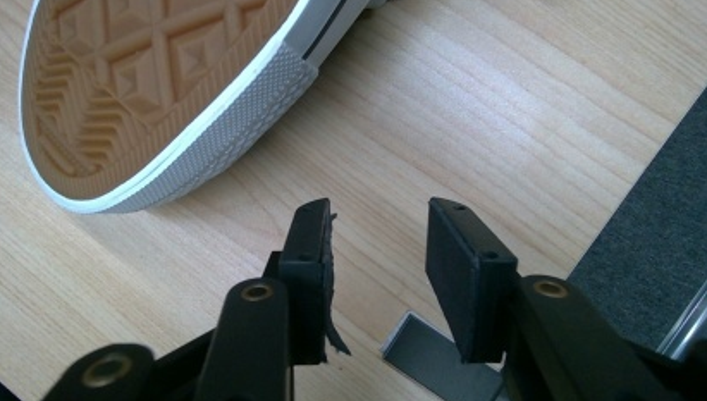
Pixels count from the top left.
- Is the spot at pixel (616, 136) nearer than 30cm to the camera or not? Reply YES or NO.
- YES.
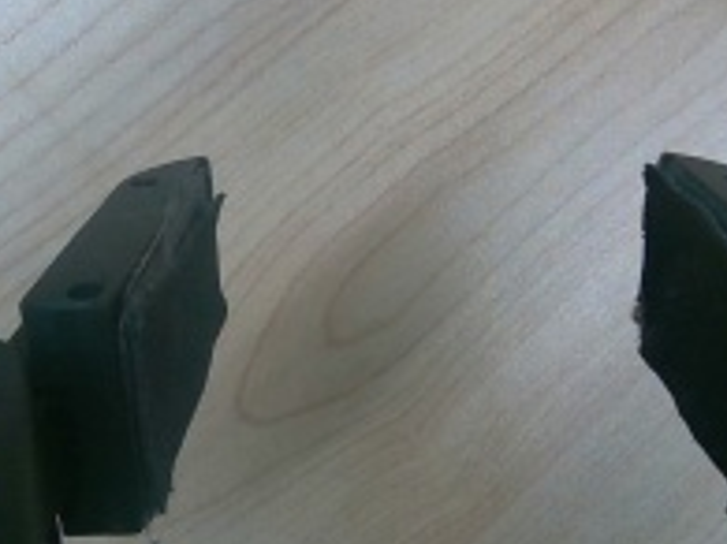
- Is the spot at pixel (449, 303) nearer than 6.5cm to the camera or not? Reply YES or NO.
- NO.
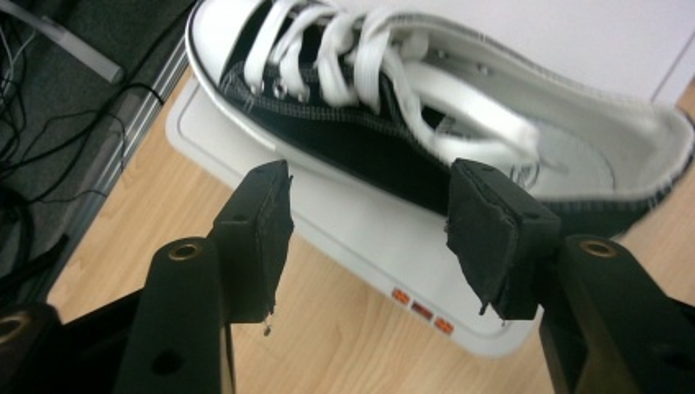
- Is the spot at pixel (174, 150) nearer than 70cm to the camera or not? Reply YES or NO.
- YES.
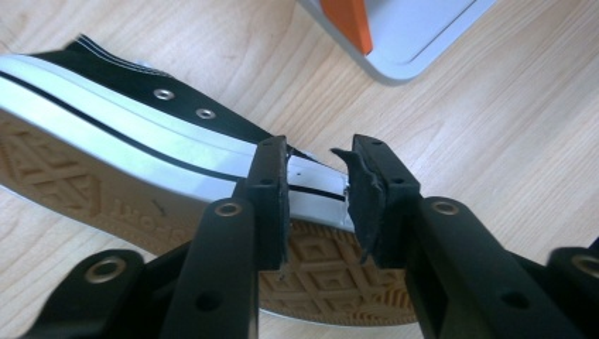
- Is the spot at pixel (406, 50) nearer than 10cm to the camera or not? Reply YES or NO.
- NO.
